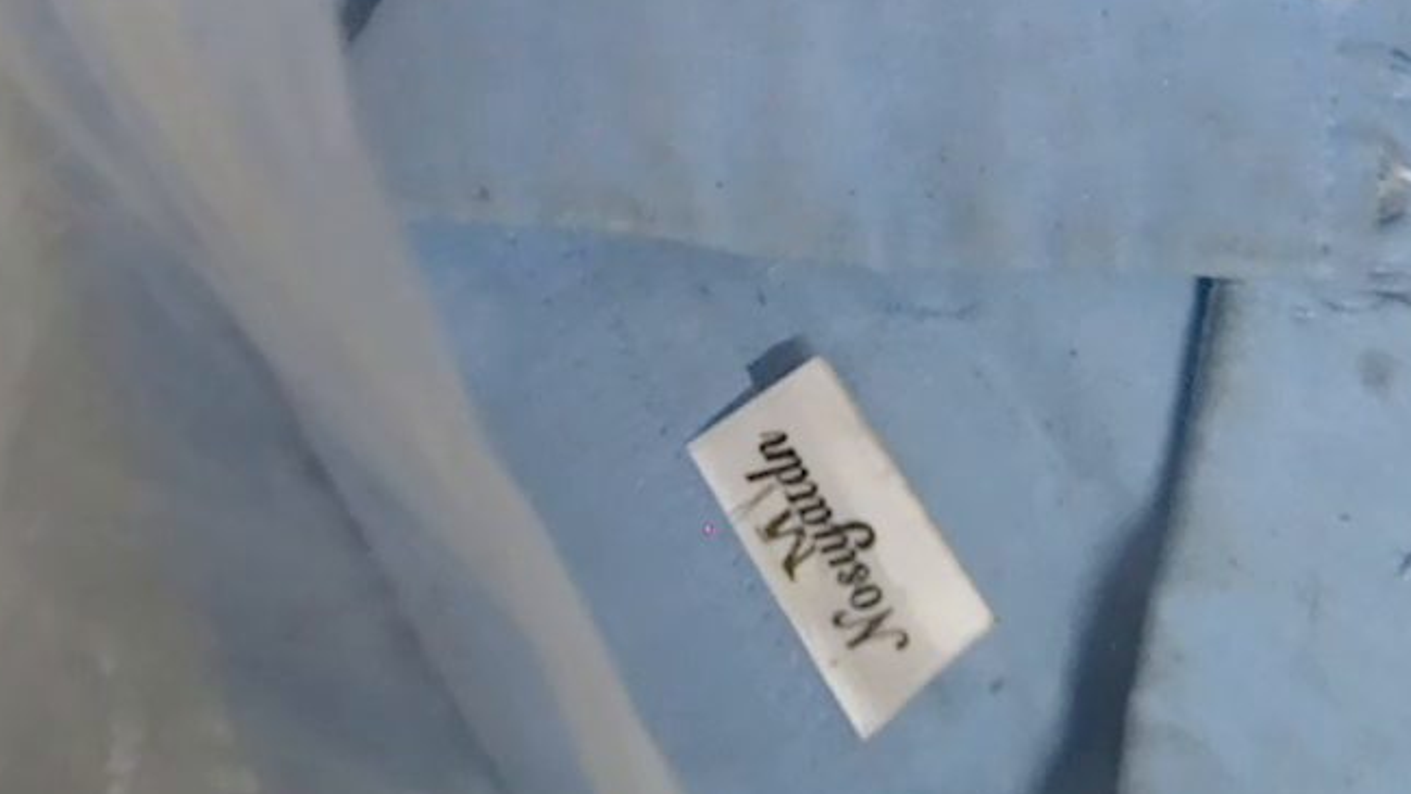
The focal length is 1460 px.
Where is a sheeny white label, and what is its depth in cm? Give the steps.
Position in the image: (855, 564)
Edge pixels: (770, 594), (916, 499)
Span in pixels = sqrt((916 - 770)^2 + (594 - 499)^2) = 174 px
Actual span ≈ 1.7 cm
Distance = focal length * actual span / span in pixels = 1460 * 1.7 / 174 = 14.3 cm
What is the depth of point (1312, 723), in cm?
14.8
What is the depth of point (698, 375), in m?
0.15
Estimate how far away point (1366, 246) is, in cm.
16.2
